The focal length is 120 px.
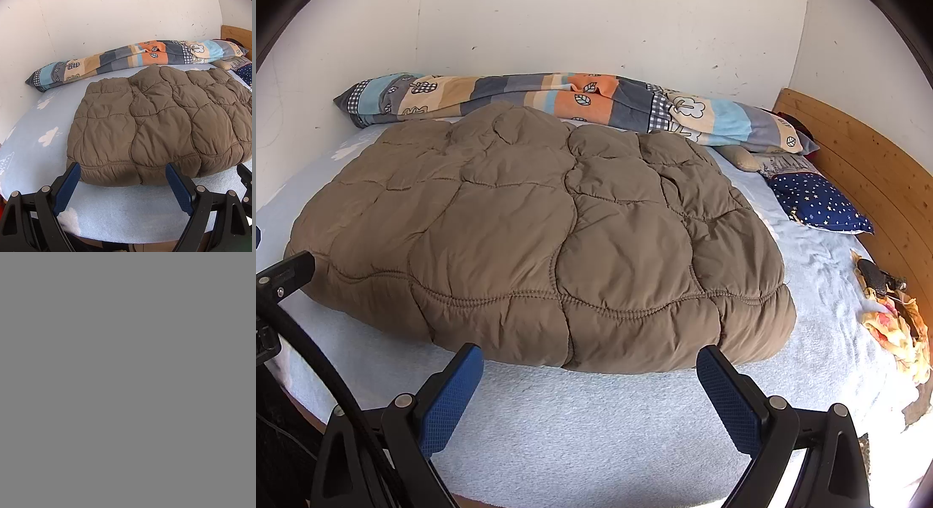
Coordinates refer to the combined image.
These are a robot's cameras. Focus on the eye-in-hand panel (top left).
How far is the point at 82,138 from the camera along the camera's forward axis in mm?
203

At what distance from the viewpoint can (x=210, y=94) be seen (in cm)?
22.8

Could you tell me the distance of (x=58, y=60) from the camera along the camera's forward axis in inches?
42.40

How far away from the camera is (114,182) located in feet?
0.570

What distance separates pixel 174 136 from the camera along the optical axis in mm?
168

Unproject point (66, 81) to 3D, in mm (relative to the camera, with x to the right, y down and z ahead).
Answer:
(-423, -326, 760)

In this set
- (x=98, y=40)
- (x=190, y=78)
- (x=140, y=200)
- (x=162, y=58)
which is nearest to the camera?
(x=140, y=200)

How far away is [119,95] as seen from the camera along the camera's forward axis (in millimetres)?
278

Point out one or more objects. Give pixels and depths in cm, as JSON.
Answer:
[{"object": "rolled patchwork blanket", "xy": [140, 56], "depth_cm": 69.0}, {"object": "light-blue bed sheet", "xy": [124, 212], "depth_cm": 18.1}, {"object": "puffy brown quilted jacket", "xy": [164, 121], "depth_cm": 19.2}]

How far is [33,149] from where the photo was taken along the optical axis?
1.134ft

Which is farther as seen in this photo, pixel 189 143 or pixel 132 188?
pixel 132 188

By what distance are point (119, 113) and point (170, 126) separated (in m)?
0.098

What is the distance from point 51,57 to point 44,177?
1276 mm

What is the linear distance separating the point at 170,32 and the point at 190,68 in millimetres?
631

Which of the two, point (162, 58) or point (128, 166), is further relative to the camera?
point (162, 58)

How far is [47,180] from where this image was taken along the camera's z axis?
248 millimetres

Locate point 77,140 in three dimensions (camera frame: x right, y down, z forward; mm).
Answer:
(-85, 24, 202)

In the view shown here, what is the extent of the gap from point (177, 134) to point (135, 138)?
6.5 centimetres
